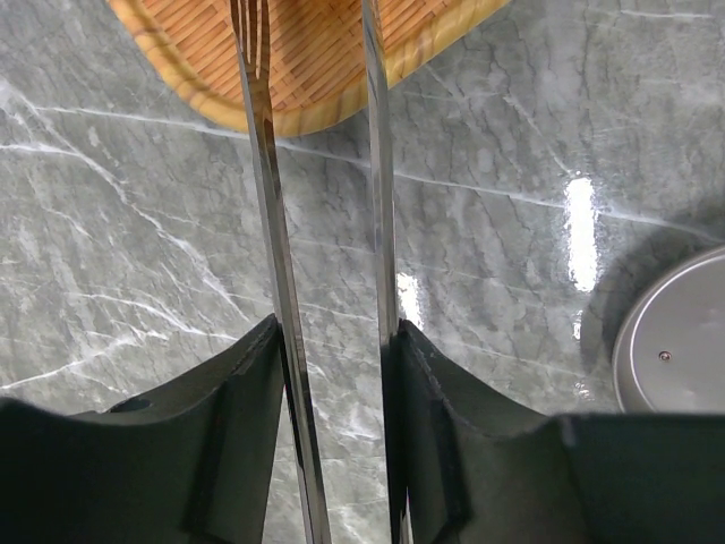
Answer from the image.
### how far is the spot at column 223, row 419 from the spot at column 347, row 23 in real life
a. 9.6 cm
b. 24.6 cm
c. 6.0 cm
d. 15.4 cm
d

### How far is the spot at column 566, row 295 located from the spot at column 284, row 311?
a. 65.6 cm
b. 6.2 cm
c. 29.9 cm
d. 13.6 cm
d

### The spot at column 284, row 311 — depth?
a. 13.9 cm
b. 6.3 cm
a

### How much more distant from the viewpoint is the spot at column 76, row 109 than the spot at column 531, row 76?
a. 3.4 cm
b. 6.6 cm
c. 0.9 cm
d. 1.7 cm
a

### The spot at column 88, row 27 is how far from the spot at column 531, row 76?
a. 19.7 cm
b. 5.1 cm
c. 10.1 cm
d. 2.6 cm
a

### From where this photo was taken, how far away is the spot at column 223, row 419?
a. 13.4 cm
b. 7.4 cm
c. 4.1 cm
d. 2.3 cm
b

